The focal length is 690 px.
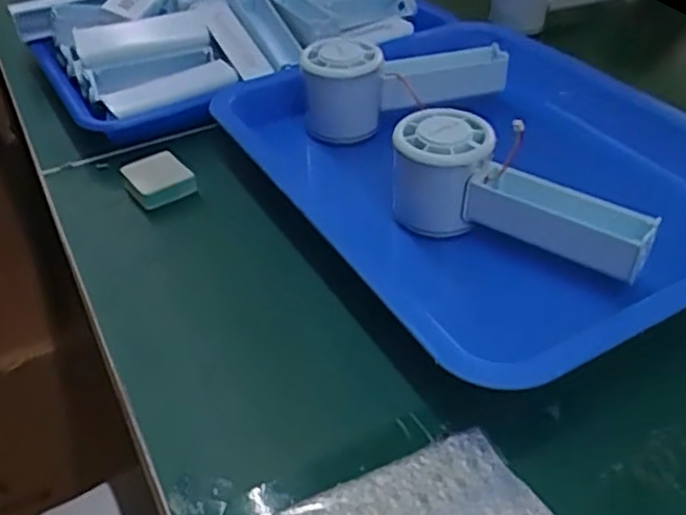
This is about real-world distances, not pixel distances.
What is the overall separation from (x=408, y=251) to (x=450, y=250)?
2.7 centimetres

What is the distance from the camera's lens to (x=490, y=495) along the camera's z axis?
27.9 centimetres

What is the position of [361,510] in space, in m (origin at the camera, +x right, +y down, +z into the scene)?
(0.007, 0.103, 0.282)

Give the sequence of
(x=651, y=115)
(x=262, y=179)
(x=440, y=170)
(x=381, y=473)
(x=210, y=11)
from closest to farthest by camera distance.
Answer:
(x=381, y=473) → (x=440, y=170) → (x=262, y=179) → (x=651, y=115) → (x=210, y=11)

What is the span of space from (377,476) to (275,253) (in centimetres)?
17.0

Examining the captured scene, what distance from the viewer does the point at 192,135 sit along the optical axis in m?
0.475

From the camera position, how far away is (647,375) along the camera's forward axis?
310mm

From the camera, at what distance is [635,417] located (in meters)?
0.307

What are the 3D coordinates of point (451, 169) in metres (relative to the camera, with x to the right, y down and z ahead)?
(0.059, -0.048, 0.375)

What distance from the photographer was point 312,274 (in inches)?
15.70

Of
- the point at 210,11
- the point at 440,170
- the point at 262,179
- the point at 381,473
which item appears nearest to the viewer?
the point at 381,473

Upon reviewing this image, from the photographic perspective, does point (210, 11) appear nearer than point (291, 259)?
No

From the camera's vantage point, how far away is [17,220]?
66.5cm

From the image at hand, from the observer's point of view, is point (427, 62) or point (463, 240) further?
point (427, 62)

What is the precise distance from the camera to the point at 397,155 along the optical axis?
1.291 ft

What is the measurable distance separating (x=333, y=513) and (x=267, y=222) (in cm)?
19.9

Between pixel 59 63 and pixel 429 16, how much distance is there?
326 millimetres

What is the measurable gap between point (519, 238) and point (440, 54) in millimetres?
181

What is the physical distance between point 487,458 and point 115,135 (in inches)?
14.48

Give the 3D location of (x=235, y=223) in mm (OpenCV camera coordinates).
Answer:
(-70, -22, 447)

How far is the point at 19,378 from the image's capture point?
86.2cm

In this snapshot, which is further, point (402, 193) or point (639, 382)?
point (402, 193)

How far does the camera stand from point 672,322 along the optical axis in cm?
31.8
